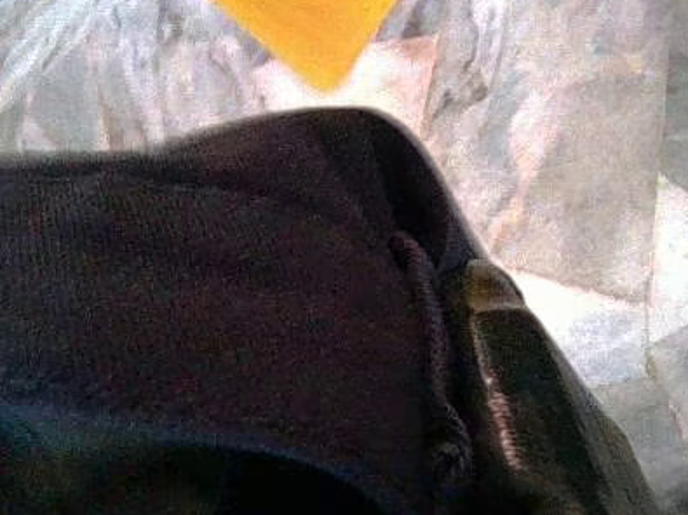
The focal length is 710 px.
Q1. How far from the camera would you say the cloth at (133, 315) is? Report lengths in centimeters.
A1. That's 5.7 cm.

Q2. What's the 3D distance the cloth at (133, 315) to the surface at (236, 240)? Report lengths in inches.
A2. About 0.5 in, straight-line.

